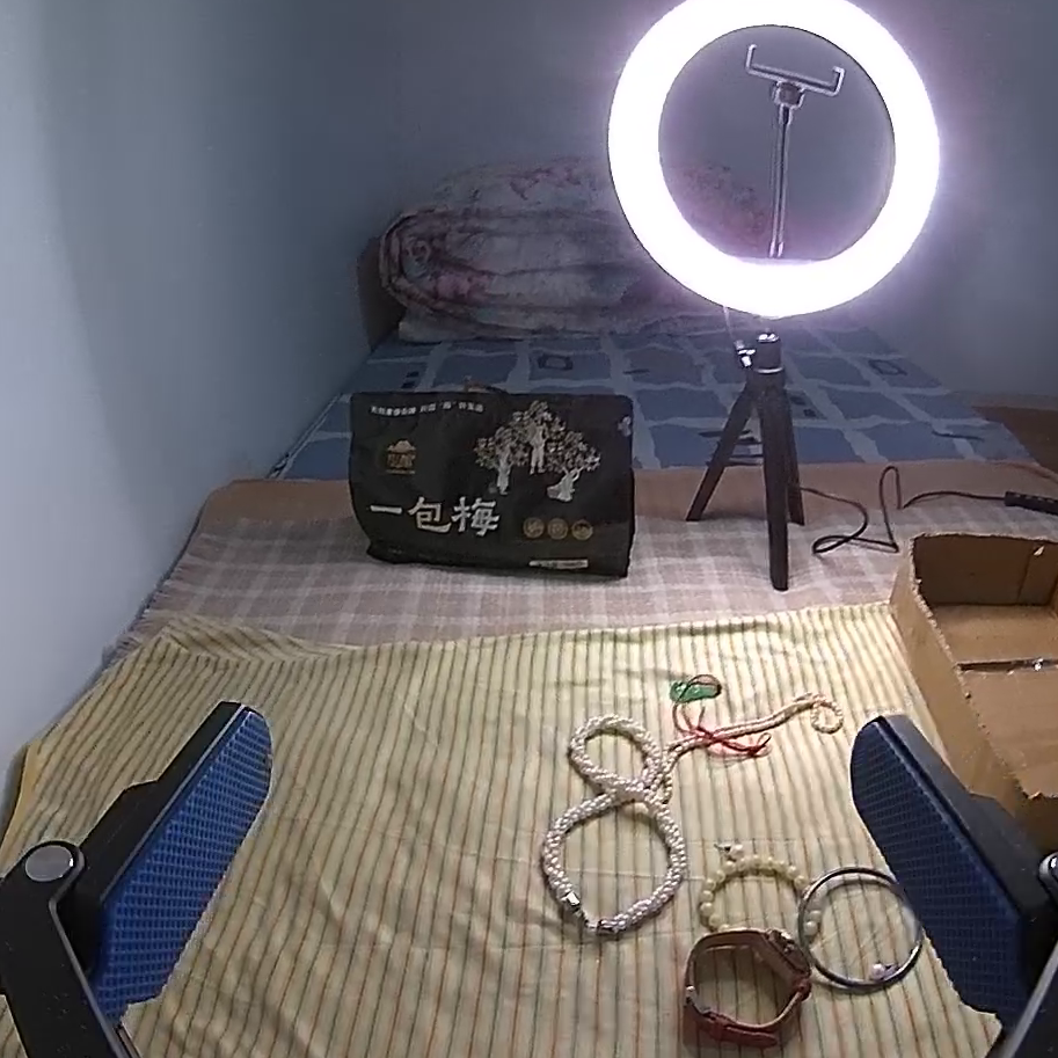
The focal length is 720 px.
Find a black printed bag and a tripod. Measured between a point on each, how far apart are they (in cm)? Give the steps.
Black printed bag: pixel (495, 500), depth ≈ 56.8 cm
Tripod: pixel (766, 406), depth ≈ 54.8 cm
Gap across the image ≈ 22.8 cm
Depth gap = 56.8 − 54.8 = 2.0 cm
Total distance = √(gap across the image² + depth gap²) = √(22.8² + 2.0²) = 22.9 cm
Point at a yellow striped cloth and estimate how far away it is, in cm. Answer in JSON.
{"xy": [379, 940], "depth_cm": 29.9}
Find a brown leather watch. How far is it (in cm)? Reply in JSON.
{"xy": [746, 984], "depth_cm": 27.2}
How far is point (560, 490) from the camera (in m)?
0.56
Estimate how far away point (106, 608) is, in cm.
49.0
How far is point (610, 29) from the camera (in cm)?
140.1
